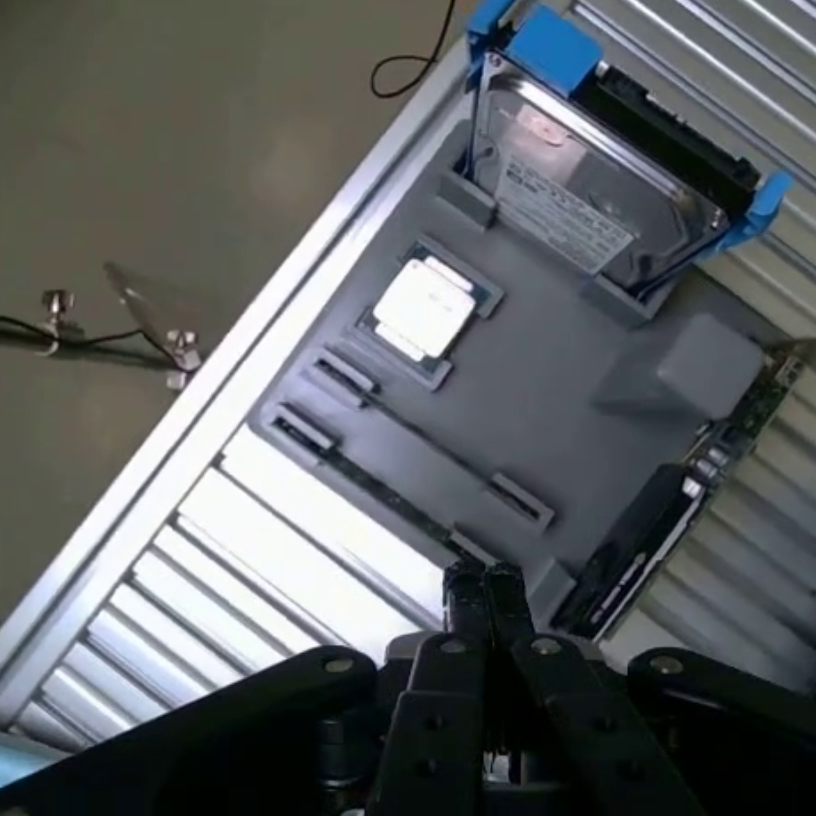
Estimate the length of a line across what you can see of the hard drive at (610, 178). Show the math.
True size ≈ 9.8 cm
Edges: (480, 92), (708, 244)
Apparent size = √((708 − 480)² + (244 − 92)²) = 274 px
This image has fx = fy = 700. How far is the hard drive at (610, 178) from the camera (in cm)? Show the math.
Distance = focal length × true size / apparent size = 700 × 9.8 / 274 = 25.0 cm
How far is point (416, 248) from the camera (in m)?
0.364
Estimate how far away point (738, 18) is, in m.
0.388
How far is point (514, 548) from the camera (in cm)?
36.4
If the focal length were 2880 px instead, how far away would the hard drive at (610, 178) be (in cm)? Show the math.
Distance = focal length × true size / apparent size = 2880 × 9.8 / 274 = 103.0 cm
